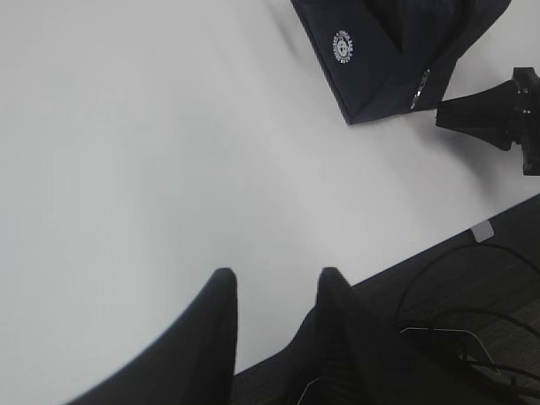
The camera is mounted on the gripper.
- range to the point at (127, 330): 451 mm
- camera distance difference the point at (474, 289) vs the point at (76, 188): 705 mm
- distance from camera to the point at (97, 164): 500 mm
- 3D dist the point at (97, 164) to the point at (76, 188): 36 mm
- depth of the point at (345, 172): 511 mm
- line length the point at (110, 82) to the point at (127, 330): 293 mm
